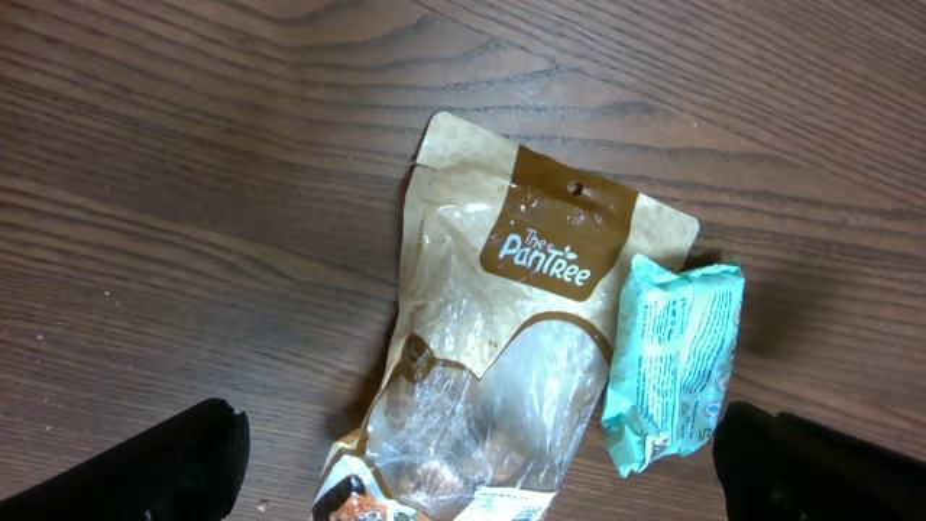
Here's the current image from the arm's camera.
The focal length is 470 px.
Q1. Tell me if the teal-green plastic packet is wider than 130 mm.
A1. No.

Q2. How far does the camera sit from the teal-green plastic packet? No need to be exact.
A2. 220 mm.

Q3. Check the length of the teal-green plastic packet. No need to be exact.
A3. 94 mm.

